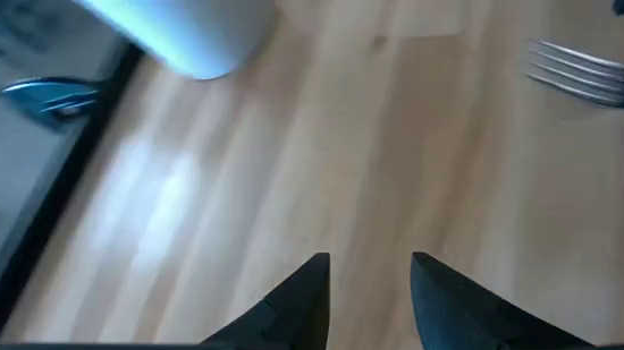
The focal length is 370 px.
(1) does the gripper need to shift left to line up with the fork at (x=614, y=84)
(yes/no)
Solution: No
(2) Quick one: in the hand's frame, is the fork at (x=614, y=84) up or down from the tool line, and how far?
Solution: It's 51 mm up in the gripper's frame.
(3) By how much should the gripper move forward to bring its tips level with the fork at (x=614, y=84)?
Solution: Looks like 81 mm.
